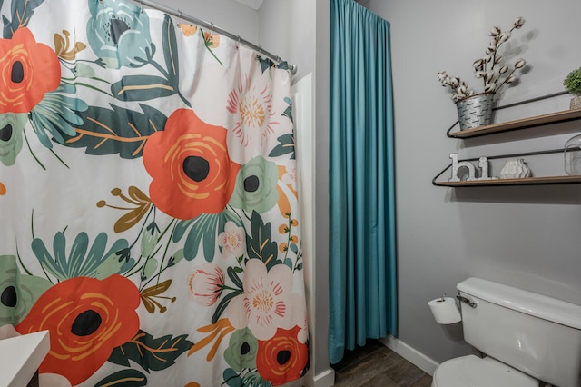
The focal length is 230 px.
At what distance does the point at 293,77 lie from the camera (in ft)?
4.65

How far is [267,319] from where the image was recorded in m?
1.17

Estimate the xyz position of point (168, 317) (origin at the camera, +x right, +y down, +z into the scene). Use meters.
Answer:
(-0.52, 0.53, 0.96)

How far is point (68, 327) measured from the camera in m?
0.81

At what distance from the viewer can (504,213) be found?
1121mm

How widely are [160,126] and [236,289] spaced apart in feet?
2.71

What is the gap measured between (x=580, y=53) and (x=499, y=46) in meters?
0.30

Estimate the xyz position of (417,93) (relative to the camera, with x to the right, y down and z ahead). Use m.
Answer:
(0.81, -0.64, 1.45)

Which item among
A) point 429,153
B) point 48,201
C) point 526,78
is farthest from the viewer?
point 429,153

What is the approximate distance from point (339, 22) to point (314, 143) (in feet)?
2.59

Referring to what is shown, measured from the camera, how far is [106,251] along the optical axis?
0.87 m

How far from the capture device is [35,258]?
2.54ft

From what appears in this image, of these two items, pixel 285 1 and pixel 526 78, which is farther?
pixel 285 1

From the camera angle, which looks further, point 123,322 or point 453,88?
point 453,88

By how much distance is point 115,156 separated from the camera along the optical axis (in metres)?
0.90

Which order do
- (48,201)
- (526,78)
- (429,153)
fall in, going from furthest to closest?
(429,153)
(526,78)
(48,201)

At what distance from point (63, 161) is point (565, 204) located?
1989mm

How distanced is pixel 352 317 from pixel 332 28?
175 cm

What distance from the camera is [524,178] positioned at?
0.95m

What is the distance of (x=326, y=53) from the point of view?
1.28 m

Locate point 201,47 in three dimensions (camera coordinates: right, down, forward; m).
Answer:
(-0.42, -0.68, 1.05)

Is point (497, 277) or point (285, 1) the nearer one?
point (497, 277)

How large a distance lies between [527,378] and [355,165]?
1.20 m
